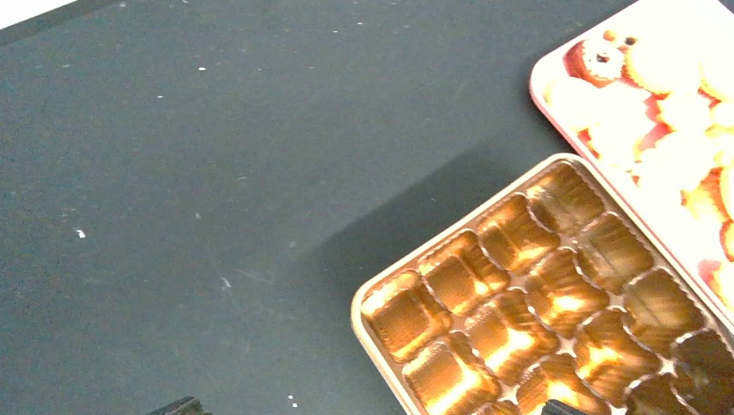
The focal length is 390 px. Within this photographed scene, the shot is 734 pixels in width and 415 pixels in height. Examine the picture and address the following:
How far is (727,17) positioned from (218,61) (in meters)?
0.460

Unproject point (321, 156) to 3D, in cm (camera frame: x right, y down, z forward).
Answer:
(-3.5, -3.9, 30.0)

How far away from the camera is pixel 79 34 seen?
323mm

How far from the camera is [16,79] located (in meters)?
0.307

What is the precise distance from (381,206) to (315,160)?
0.201 feet

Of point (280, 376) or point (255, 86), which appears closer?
point (280, 376)

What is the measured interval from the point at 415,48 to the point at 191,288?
260 mm

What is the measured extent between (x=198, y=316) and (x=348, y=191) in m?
0.134

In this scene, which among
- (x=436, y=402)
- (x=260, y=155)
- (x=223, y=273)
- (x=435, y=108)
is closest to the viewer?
(x=436, y=402)

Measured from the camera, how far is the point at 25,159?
0.943 ft

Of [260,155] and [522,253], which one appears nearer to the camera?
[522,253]

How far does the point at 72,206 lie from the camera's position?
10.97 inches

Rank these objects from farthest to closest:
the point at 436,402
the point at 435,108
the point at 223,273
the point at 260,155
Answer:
the point at 435,108 > the point at 260,155 > the point at 223,273 > the point at 436,402

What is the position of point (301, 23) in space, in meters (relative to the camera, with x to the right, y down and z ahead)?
(-0.057, -0.159, 0.337)

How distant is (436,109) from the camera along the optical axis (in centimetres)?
31.8

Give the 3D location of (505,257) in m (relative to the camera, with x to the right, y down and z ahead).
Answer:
(0.100, 0.036, 0.280)

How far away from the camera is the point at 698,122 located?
12.24 inches

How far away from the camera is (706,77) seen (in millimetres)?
328

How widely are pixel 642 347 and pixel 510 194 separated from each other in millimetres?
116

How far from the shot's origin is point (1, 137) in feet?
0.958

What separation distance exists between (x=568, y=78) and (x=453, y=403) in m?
0.268

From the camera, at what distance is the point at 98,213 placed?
0.278m
